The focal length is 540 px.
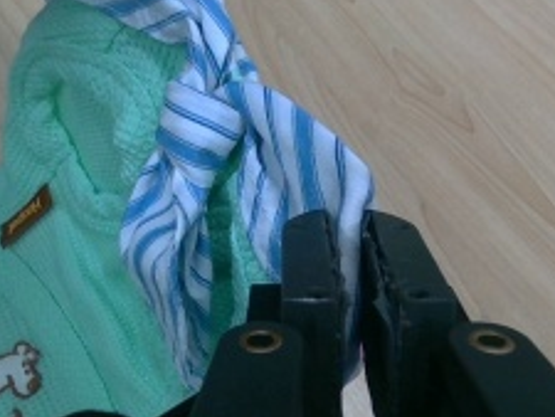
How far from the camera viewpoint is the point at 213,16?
11.4cm

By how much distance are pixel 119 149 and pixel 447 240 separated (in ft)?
0.519

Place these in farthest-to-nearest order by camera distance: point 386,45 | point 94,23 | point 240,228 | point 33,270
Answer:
point 386,45 → point 33,270 → point 94,23 → point 240,228

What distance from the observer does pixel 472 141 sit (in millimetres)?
263

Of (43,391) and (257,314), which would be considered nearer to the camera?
(257,314)

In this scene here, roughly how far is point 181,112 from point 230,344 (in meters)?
0.050

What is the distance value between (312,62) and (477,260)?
128 mm

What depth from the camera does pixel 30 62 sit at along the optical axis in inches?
5.65

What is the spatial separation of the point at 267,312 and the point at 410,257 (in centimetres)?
2.3

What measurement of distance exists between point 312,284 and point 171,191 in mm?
42

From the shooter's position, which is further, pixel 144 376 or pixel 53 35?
pixel 144 376

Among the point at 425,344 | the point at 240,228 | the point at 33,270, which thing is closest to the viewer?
the point at 425,344

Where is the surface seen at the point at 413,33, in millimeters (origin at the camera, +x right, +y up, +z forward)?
(74, 95, 291)

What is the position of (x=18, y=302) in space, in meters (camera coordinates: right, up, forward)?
(-0.096, -0.035, 0.202)

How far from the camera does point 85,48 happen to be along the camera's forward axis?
0.134 meters

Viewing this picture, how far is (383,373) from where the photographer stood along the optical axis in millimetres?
77

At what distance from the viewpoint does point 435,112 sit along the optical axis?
0.885 ft

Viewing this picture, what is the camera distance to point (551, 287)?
233 mm

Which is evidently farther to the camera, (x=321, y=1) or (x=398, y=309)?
(x=321, y=1)

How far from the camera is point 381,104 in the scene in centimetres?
26.9

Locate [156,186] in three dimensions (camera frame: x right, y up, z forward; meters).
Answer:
(-0.024, 0.004, 0.107)

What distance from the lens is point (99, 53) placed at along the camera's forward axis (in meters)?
0.132

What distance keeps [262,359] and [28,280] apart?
0.553ft
